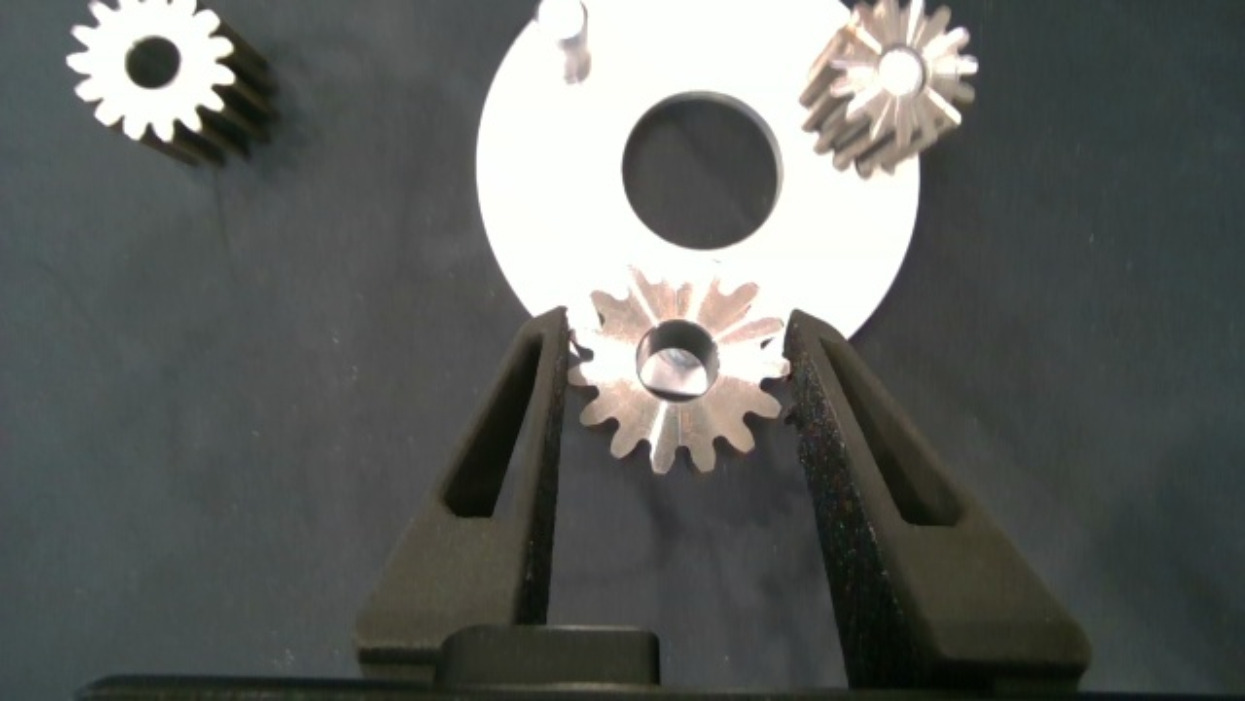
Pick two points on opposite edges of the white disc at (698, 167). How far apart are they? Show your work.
True span ≈ 13.3 cm
Opposite edges: (477, 167), (917, 167)
Span in the image = 917 − 477 = 440 px
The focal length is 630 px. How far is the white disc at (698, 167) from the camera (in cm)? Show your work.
Depth = focal length × true span / span in the image = 630 × 13.3 / 440 = 19.0 cm
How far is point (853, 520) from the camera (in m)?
0.086
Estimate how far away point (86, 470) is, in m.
0.186
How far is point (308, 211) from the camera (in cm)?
19.0
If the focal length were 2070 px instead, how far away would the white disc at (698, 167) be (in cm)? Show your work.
Depth = focal length × true span / span in the image = 2070 × 13.3 / 440 = 62.6 cm
